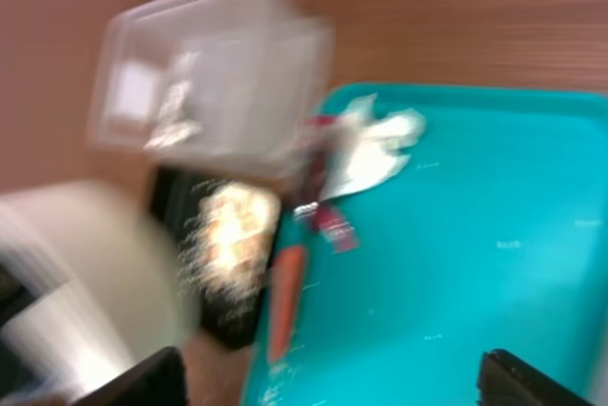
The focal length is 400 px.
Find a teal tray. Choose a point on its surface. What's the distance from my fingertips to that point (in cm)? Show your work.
Where the fingertips would meet: pixel (332, 370), depth: about 9.5 cm
Teal tray: pixel (478, 273), depth: about 32.8 cm
Forward = object depth - fingertip depth = 32.8 - 9.5 = 23.3 cm
Right of the fingertips: about 11.9 cm
Down from the fingertips: about 0.7 cm
Distance = sqrt(forward^2 + right^2 + down^2) = sqrt(23.3^2 + 11.9^2 + 0.7^2) = 26.2 cm
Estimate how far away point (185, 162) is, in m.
0.598
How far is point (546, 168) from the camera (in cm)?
30.6
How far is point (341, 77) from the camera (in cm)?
44.1
